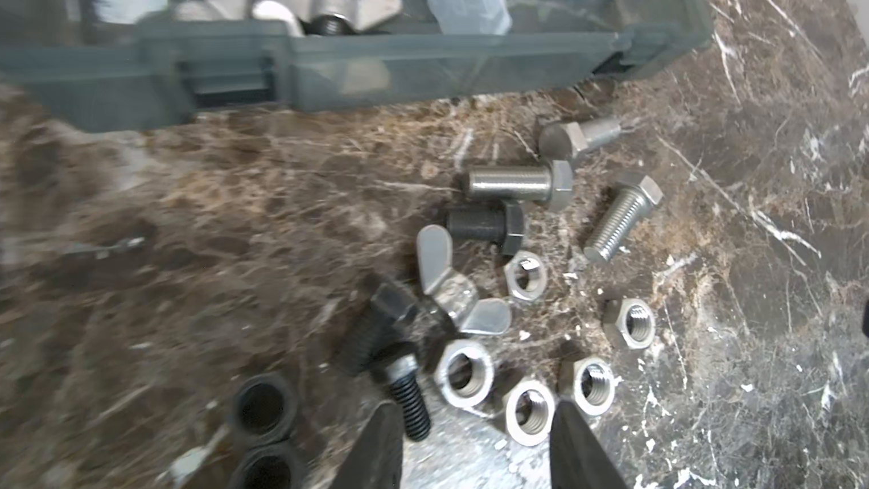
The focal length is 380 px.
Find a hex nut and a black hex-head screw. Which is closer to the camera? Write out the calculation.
Hex nut: at (629, 315), depth ≈ 20.0 cm
Black hex-head screw: at (473, 222), depth ≈ 16.8 cm
Compare the depths: 16.8 < 20.0
Closer to the camera: black hex-head screw
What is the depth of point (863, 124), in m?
0.386
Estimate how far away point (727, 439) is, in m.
0.216
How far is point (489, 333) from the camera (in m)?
0.167
